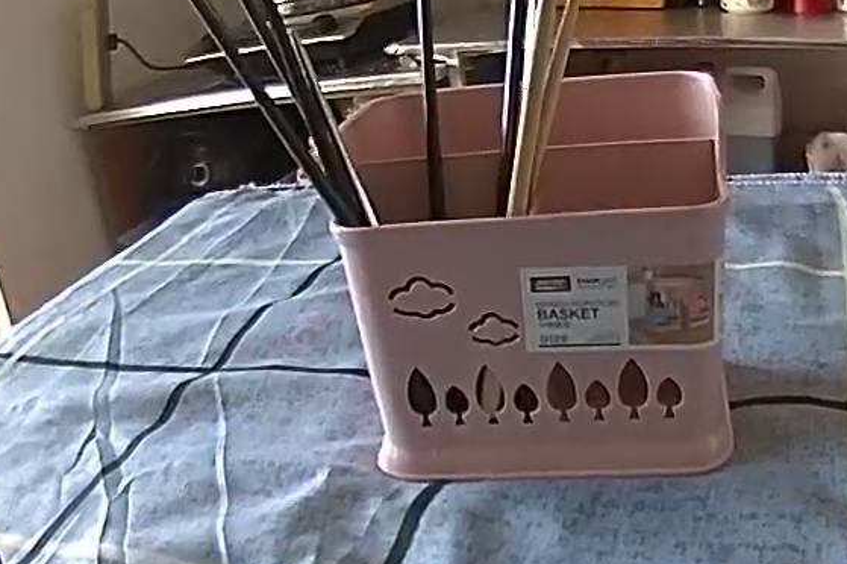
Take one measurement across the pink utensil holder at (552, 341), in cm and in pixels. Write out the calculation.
Real size ≈ 13.8 cm
Opposite edges: (349, 284), (720, 271)
Size in pixels = √((720 - 349)² + (284 - 271)²) = 371 px
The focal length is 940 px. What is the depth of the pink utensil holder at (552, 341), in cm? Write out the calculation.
Distance = focal length × real size / size in pixels = 940 × 13.8 / 371 = 35.0 cm
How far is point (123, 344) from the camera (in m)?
0.53
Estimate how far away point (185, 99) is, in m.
1.45
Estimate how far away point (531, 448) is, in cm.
37.4
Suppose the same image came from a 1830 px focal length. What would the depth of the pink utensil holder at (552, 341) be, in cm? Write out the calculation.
Distance = focal length × real size / size in pixels = 1830 × 13.8 / 371 = 68.1 cm
